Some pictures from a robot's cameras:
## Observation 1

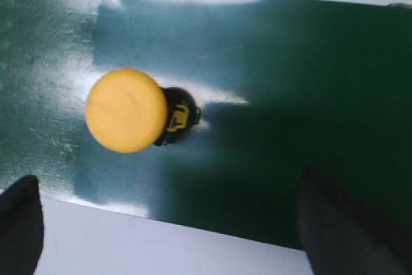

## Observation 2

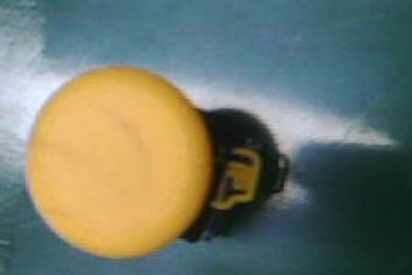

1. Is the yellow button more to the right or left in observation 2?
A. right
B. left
B
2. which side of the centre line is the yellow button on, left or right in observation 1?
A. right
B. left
B
